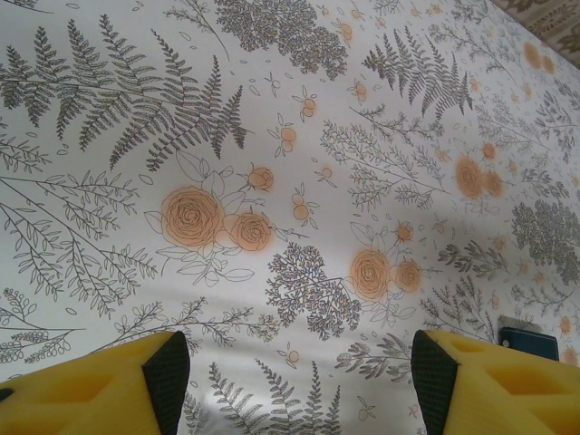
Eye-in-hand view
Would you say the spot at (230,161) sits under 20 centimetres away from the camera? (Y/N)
N
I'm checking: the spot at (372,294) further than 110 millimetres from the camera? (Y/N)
Y
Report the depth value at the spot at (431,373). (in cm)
around 8.0 centimetres
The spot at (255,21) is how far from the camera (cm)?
around 27.9 centimetres
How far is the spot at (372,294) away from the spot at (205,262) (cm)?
around 13.7 centimetres
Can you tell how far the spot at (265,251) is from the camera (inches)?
around 9.7 inches
